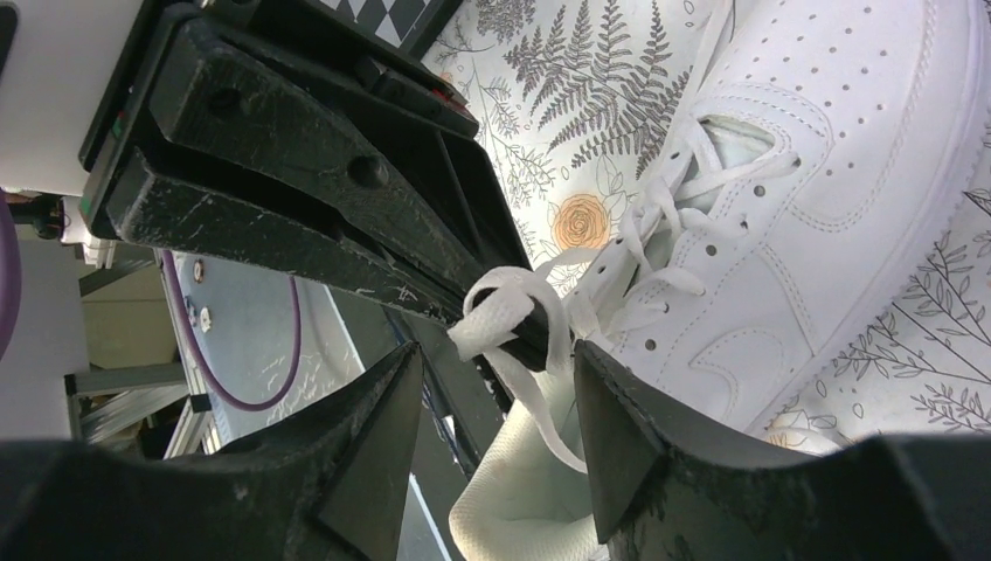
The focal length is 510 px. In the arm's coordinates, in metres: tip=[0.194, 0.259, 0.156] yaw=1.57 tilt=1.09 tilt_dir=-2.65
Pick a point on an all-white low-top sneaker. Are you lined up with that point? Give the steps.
All-white low-top sneaker: pixel (785, 219)
Going straight down, the gripper lands at: (501, 347)
Gap right in the image ≈ 0.058 m
Gap up in the image ≈ 0.040 m
Image right, in the arm's axes = (cos(yaw), sin(yaw)) = (cos(1.57), sin(1.57)) = (0.001, 1.000)
Image up, in the arm's axes = (-sin(yaw), cos(yaw)) = (-1.000, 0.001)
Move = gap right × image right + gap up × image up = 0.058 × (0.001, 1.000) + 0.040 × (-1.000, 0.001) = (-0.040, 0.058) m
New position = tip + move = (0.194, 0.259) + (-0.040, 0.058) = (0.154, 0.317) m
Distance to move = √((-0.040)² + 0.058²) = 0.070 m
Lined up (within 0.02 m)? 0.070 ≥ 0.02, so no
